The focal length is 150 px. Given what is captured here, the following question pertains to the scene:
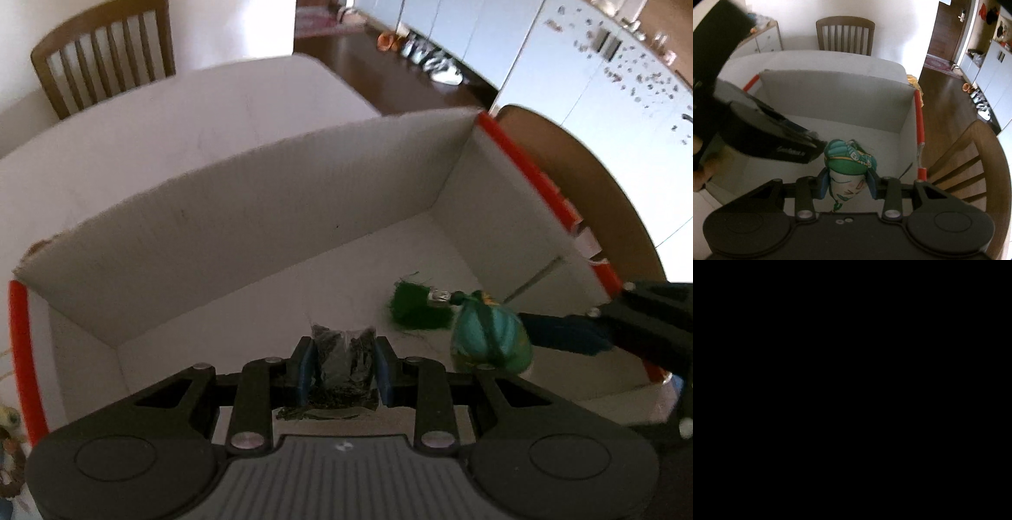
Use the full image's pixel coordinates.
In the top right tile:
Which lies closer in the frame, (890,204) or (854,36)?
(890,204)

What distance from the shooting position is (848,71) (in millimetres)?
399

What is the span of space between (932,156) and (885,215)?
3.993ft

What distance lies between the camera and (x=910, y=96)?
0.20 meters

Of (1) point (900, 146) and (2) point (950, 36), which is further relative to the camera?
(2) point (950, 36)

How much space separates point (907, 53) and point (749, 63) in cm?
108.4

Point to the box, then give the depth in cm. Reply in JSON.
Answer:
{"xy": [836, 100], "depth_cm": 24.7}

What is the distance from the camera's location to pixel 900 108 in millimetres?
224

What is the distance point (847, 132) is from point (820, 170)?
8.8 cm

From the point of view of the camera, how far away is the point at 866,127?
286 mm

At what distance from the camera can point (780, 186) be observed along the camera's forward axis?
7.6 cm

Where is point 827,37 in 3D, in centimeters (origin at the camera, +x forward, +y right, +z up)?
(99.1, -17.1, 78.2)

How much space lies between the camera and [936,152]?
108.8 cm

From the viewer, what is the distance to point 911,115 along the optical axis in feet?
0.64

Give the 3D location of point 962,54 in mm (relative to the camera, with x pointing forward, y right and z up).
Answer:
(1741, 1993, 1429)

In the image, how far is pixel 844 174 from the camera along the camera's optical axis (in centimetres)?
11.3

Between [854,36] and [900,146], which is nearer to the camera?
[900,146]

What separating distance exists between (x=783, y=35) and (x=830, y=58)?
1.00 m
